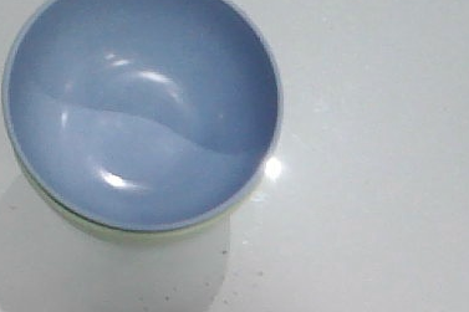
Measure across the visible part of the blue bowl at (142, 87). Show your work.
Real span ~ 13.3 cm
Edge pixels: (4, 101), (278, 101)
Apparent span = 278 - 4 = 274 px
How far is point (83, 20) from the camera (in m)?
0.316
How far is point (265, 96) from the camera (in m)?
0.313
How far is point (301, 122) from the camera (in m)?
0.385
